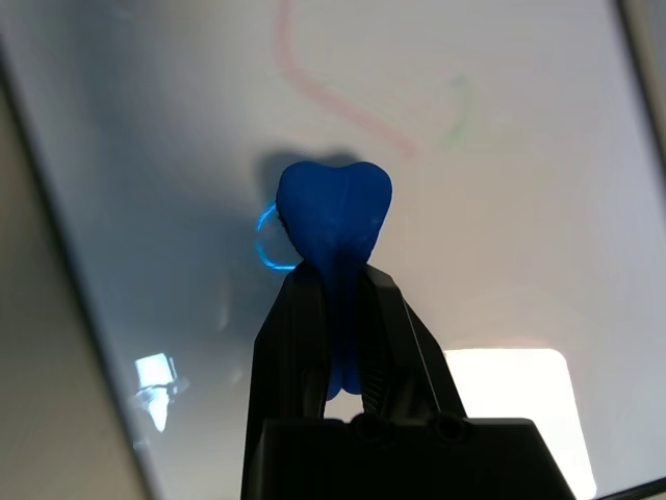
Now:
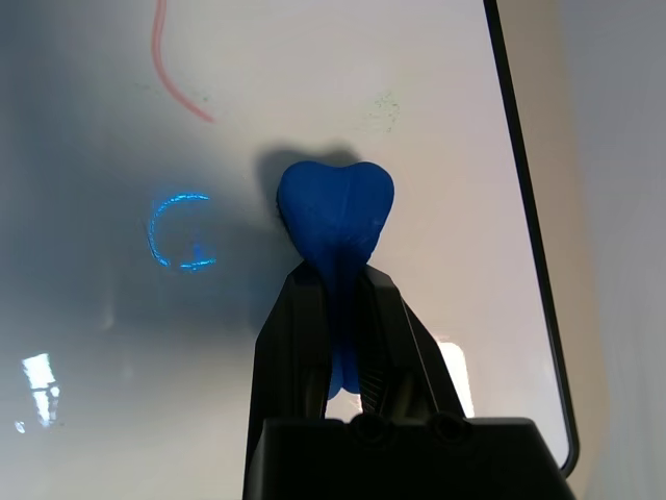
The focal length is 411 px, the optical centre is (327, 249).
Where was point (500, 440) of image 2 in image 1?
on the gripper
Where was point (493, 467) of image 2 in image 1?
on the gripper
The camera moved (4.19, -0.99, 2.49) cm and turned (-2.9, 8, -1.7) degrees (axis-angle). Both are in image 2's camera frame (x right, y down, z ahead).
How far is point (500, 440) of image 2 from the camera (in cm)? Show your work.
Same point in image 1: it moves with the camera, so can't triangulate
Estimated depth ≈ 6.5 cm
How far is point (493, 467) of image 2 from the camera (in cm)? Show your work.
Same point in image 1: it moves with the camera, so can't triangulate
Estimated depth ≈ 6.0 cm
